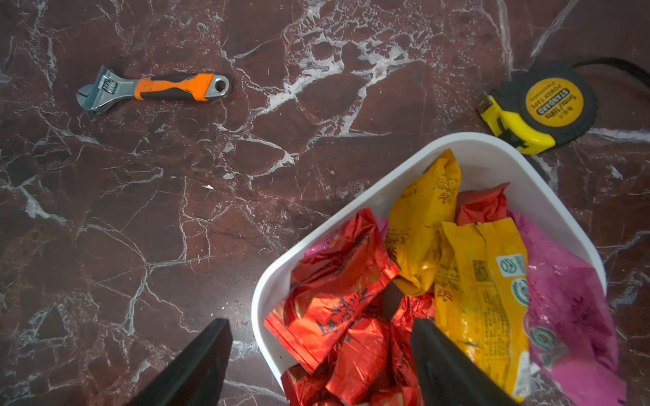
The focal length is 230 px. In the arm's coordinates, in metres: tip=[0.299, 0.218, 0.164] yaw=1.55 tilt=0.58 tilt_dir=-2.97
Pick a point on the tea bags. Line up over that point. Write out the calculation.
Tea bags: pixel (352, 291)
Spot straight below the gripper: (333, 283)
Error right in the picture ≈ 0.014 m
Error up in the picture ≈ -0.006 m
Picture right, in the arm's axes = (cos(yaw), sin(yaw)) = (cos(1.55), sin(1.55)) = (0.021, 1.000)
Picture up, in the arm's axes = (-sin(yaw), cos(yaw)) = (-1.000, 0.021)
Move = error right × picture right + error up × picture up = 0.014 × (0.021, 1.000) + (-0.006) × (-1.000, 0.021) = (0.006, 0.014) m
Goal = tip + move = (0.299, 0.218) + (0.006, 0.014) = (0.305, 0.232) m
Length of the move = √(0.006² + 0.014²) = 0.015 m
Lined up already (within 0.02 m)? 0.015 < 0.02, so yes
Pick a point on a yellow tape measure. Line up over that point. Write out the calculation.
Yellow tape measure: pixel (541, 105)
Spot straight below the gripper: (333, 283)
Error right in the picture ≈ 0.175 m
Error up in the picture ≈ 0.139 m
Picture right, in the arm's axes = (cos(yaw), sin(yaw)) = (cos(1.55), sin(1.55)) = (0.021, 1.000)
Picture up, in the arm's axes = (-sin(yaw), cos(yaw)) = (-1.000, 0.021)
Move = error right × picture right + error up × picture up = 0.175 × (0.021, 1.000) + 0.139 × (-1.000, 0.021) = (-0.135, 0.178) m
Goal = tip + move = (0.299, 0.218) + (-0.135, 0.178) = (0.164, 0.396) m
Length of the move = √((-0.135)² + 0.178²) = 0.223 m
Lined up already (within 0.02 m)? 0.223 ≥ 0.02, so no
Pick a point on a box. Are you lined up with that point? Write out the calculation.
Box: pixel (467, 139)
Spot straight below the gripper: (333, 283)
Error right in the picture ≈ 0.101 m
Error up in the picture ≈ 0.103 m
Picture right, in the arm's axes = (cos(yaw), sin(yaw)) = (cos(1.55), sin(1.55)) = (0.021, 1.000)
Picture up, in the arm's axes = (-sin(yaw), cos(yaw)) = (-1.000, 0.021)
Move = error right × picture right + error up × picture up = 0.101 × (0.021, 1.000) + 0.103 × (-1.000, 0.021) = (-0.101, 0.103) m
Goal = tip + move = (0.299, 0.218) + (-0.101, 0.103) = (0.198, 0.321) m
Length of the move = √((-0.101)² + 0.103²) = 0.144 m
Lined up (within 0.02 m)? 0.144 ≥ 0.02, so no
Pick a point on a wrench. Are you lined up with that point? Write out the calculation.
Wrench: pixel (154, 87)
Spot straight below the gripper: (333, 283)
Error right in the picture ≈ -0.216 m
Error up in the picture ≈ 0.189 m
Picture right, in the arm's axes = (cos(yaw), sin(yaw)) = (cos(1.55), sin(1.55)) = (0.021, 1.000)
Picture up, in the arm's axes = (-sin(yaw), cos(yaw)) = (-1.000, 0.021)
Move = error right × picture right + error up × picture up = -0.216 × (0.021, 1.000) + 0.189 × (-1.000, 0.021) = (-0.194, -0.212) m
Goal = tip + move = (0.299, 0.218) + (-0.194, -0.212) = (0.105, 0.006) m
Length of the move = √((-0.194)² + (-0.212)²) = 0.287 m
Lined up (within 0.02 m)? 0.287 ≥ 0.02, so no
